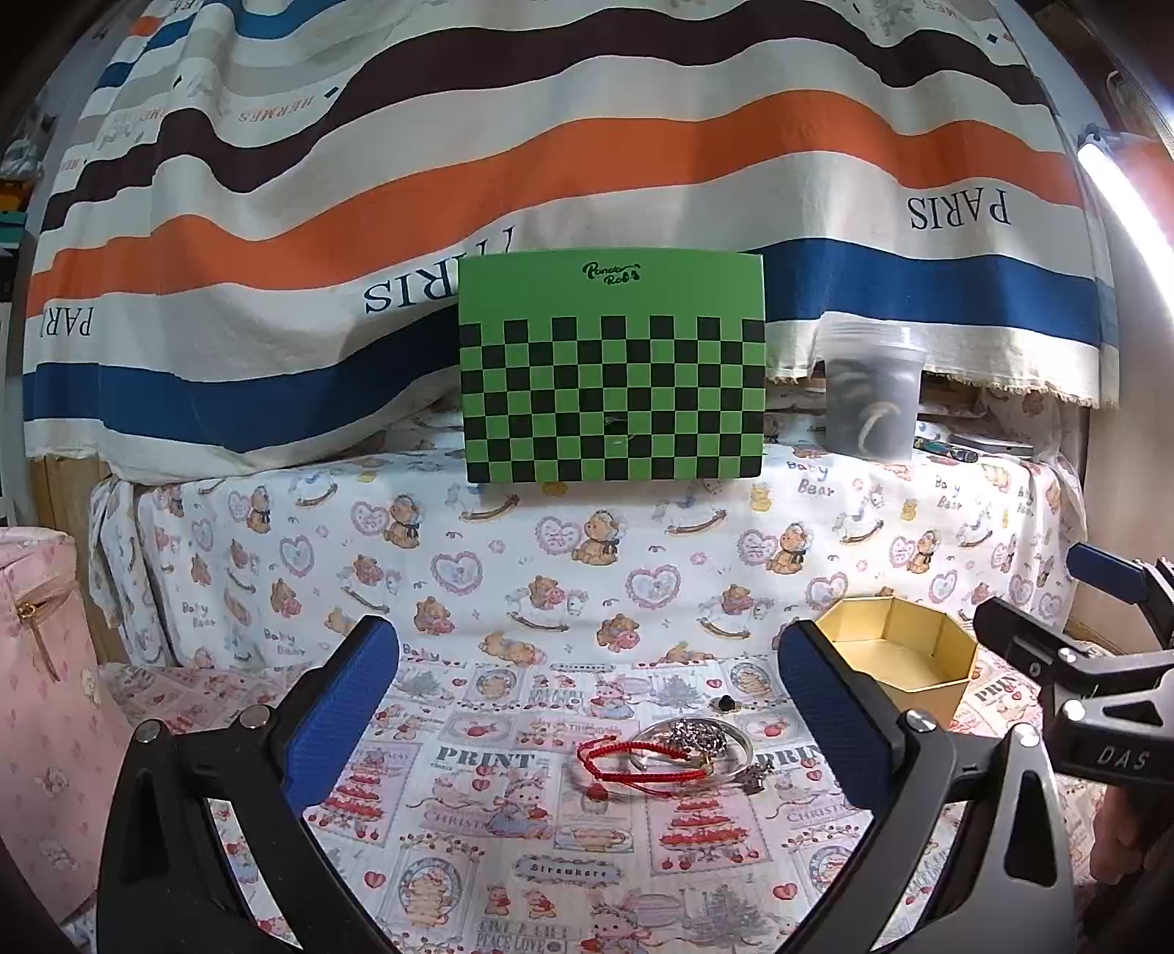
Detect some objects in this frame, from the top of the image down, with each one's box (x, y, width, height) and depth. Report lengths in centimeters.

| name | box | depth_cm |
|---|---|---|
| green black checkered box | [459, 249, 306, 234] | 23.5 |
| translucent plastic container | [816, 318, 110, 144] | 27.2 |
| silver bangle bracelet | [627, 716, 140, 74] | 22.2 |
| red braided bracelet | [576, 735, 135, 62] | 21.5 |

